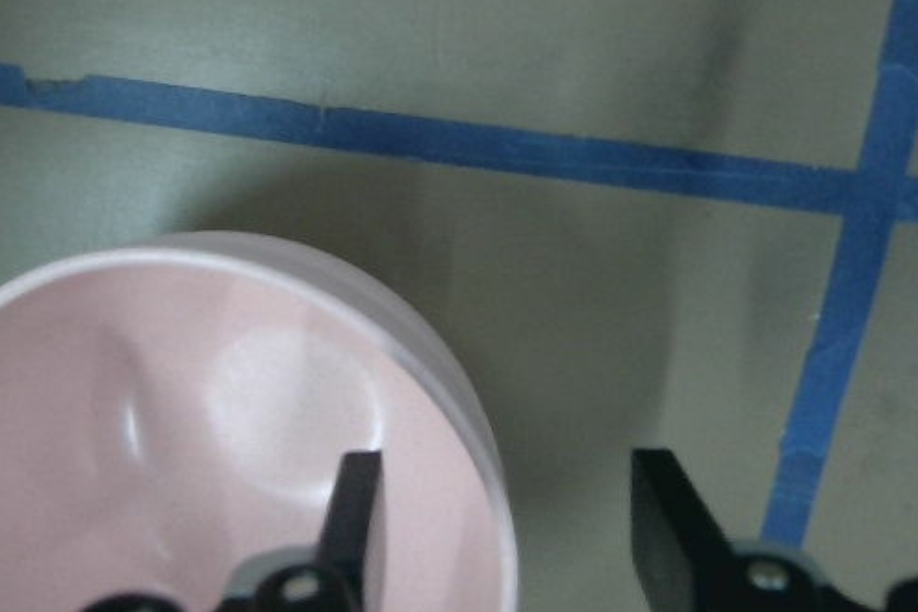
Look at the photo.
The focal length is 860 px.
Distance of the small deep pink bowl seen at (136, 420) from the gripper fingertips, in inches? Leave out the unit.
3.8

